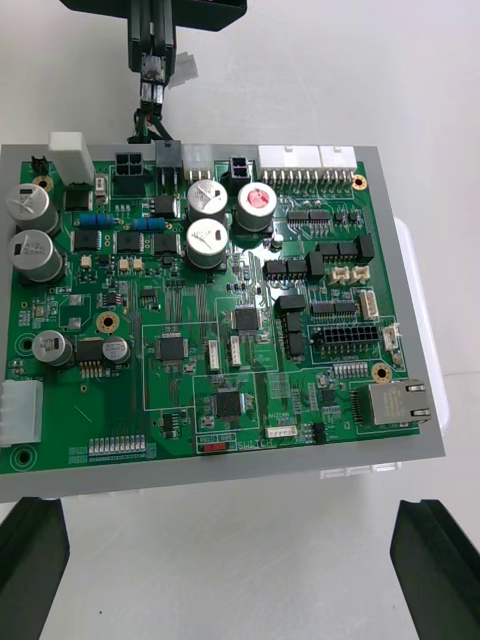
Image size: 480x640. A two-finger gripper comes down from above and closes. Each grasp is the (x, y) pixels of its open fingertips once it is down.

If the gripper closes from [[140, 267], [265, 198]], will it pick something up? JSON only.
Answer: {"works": false, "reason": "blocked"}

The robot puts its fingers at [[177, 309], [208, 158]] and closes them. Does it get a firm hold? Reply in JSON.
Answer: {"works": true}

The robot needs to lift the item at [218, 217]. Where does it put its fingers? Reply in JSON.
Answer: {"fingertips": [[203, 301], [208, 167]]}

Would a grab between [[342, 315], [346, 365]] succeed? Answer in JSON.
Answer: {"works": true}

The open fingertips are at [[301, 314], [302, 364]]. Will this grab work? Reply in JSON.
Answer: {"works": false, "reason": "slips"}

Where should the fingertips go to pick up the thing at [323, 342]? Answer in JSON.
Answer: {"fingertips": [[285, 335], [398, 342]]}

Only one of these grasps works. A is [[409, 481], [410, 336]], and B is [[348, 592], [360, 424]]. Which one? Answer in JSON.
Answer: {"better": "A", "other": "finger_hits_object"}

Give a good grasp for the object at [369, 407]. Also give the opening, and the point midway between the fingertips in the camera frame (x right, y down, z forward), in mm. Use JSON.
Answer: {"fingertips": [[381, 359], [393, 450]], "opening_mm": 39, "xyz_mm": [66, 36, 168]}

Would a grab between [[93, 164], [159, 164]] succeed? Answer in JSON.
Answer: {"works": false, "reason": "finger_hits_object"}

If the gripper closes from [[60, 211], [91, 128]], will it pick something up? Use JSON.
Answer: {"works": true}

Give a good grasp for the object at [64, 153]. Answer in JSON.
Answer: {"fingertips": [[10, 165], [140, 171]]}

